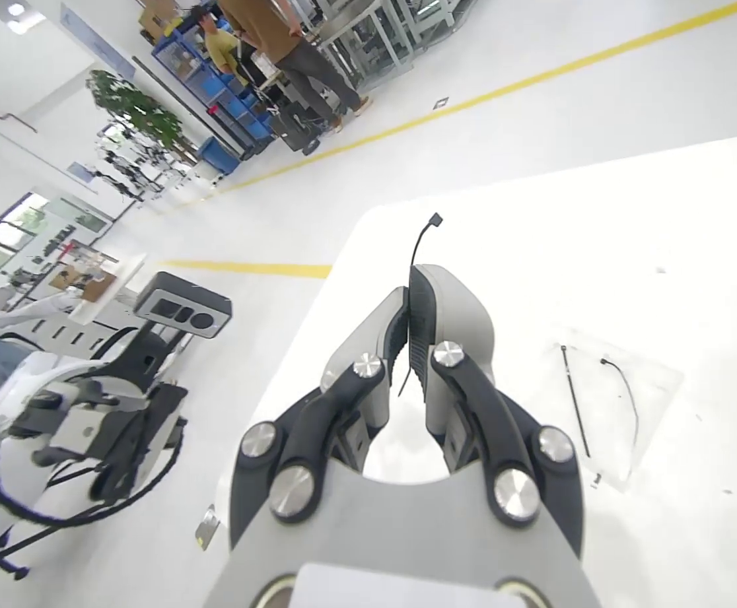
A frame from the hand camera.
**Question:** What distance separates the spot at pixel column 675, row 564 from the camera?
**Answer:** 17.9 cm

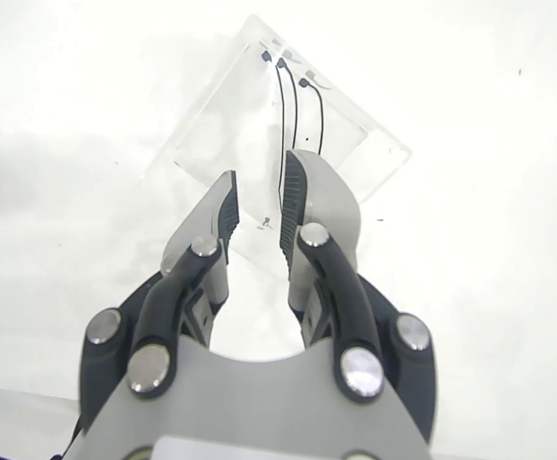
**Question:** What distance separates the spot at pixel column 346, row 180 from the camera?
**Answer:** 17.2 cm

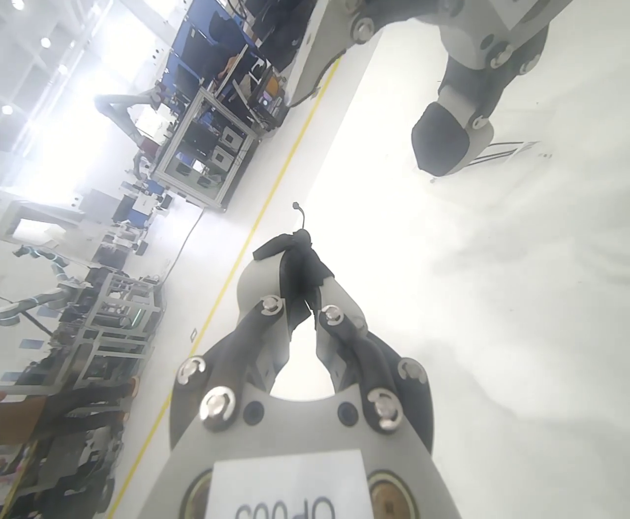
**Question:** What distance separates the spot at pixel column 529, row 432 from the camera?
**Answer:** 17.2 cm

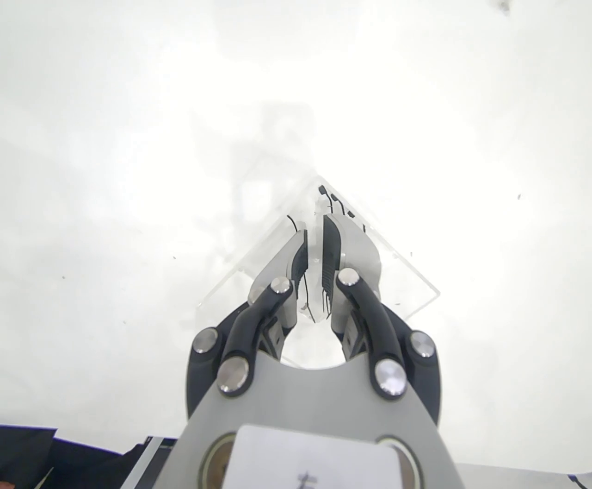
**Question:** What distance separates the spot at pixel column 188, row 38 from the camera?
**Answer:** 9.6 cm

